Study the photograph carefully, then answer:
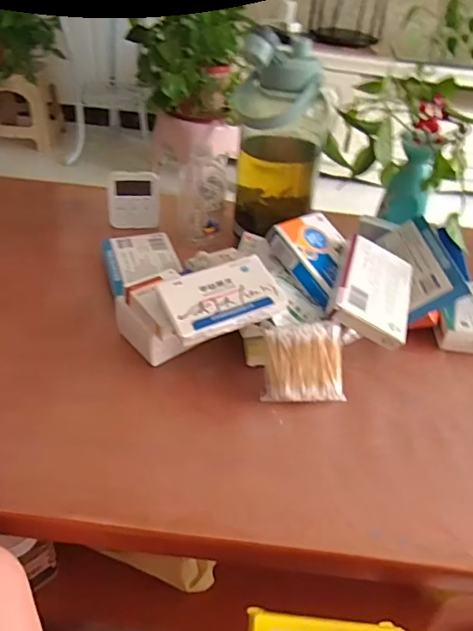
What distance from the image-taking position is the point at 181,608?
68.8 cm

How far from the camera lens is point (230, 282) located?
507 mm

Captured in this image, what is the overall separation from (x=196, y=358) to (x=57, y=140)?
1853 millimetres

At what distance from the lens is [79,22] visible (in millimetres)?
1963

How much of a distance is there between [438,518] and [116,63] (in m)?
2.024

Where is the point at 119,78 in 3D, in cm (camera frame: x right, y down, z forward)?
(-46.3, -93.4, 197.3)

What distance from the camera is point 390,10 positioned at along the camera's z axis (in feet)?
5.875

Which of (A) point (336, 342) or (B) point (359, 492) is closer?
(B) point (359, 492)

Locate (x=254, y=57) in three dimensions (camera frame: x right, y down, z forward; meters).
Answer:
(0.020, -0.278, 0.538)

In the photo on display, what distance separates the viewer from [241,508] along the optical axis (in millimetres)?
427

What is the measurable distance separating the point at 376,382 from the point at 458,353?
0.131 m

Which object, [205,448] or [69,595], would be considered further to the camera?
[69,595]

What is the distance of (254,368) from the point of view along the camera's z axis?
0.544 m

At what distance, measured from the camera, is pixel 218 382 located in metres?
0.532

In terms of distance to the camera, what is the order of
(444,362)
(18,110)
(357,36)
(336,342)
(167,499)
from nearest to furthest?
1. (167,499)
2. (336,342)
3. (444,362)
4. (357,36)
5. (18,110)

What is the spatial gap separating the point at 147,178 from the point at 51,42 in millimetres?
1431

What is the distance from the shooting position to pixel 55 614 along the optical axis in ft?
2.065

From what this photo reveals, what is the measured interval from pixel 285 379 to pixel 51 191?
498mm

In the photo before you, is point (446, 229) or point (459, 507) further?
point (446, 229)

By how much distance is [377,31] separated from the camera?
72.24 inches

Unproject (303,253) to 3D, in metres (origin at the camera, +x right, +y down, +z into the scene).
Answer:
(0.073, -0.068, 0.547)

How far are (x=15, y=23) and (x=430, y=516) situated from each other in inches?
74.50

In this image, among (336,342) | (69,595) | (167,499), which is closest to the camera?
(167,499)
